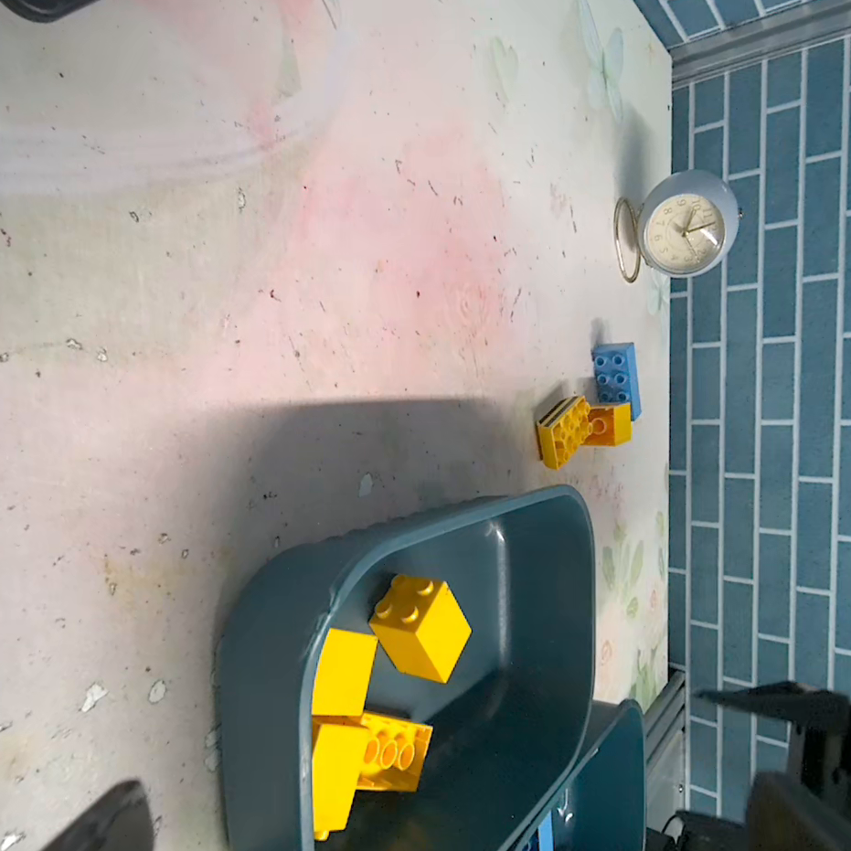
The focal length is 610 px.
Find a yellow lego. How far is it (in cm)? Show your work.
Position in the image: (418, 616)
Edge pixels: (399, 671), (441, 581)
Apparent size = sqrt((441 - 399)^2 + (671 - 581)^2) = 99 px
Physical size: about 5.0 cm
Distance = focal length * physical size / apparent size = 610 * 5.0 / 99 = 30.8 cm
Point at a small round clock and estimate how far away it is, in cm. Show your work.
Position in the image: (686, 224)
Edge pixels: (645, 199), (730, 247)
Apparent size = sqrt((730 - 645)^2 + (247 - 199)^2) = 98 px
Physical size: about 8.9 cm
Distance = focal length * physical size / apparent size = 610 * 8.9 / 98 = 55.4 cm
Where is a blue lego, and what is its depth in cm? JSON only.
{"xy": [612, 357], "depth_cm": 54.5}
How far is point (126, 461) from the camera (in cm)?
21.6
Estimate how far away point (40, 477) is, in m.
0.195
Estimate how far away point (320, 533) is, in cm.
29.3
